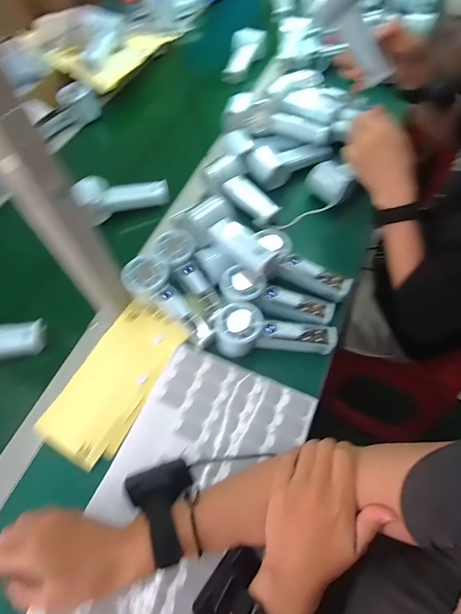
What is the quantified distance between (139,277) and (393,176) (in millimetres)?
376

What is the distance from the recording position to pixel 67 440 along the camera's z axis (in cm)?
42.4

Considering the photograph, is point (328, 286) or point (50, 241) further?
point (328, 286)

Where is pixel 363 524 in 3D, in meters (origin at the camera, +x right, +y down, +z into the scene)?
(0.110, 0.180, 0.284)

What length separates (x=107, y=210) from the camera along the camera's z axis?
0.597 m

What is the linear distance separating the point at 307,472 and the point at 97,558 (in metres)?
0.202

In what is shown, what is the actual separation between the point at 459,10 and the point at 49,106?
1.283m

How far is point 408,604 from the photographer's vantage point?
0.747 feet

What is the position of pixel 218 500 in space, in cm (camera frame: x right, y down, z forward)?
(-1.2, 18.9, 33.6)

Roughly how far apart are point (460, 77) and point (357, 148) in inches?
43.99

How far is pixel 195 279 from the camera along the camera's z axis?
492 mm

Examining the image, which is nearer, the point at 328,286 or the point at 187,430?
the point at 187,430

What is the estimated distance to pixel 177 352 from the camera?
18.66 inches

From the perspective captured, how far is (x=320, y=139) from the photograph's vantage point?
614mm

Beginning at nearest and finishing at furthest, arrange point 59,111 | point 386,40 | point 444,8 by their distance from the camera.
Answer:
point 386,40 → point 59,111 → point 444,8

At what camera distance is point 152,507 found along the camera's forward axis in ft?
1.098

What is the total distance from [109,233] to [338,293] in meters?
0.419

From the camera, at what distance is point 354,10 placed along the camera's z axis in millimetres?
468

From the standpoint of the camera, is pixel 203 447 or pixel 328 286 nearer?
pixel 203 447

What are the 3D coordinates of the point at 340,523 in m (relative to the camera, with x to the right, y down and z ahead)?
(0.094, 0.185, 0.293)

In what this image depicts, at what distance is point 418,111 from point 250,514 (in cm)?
73.2

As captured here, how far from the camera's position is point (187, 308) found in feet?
1.549

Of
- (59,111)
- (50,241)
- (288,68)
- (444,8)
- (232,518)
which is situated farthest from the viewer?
(444,8)
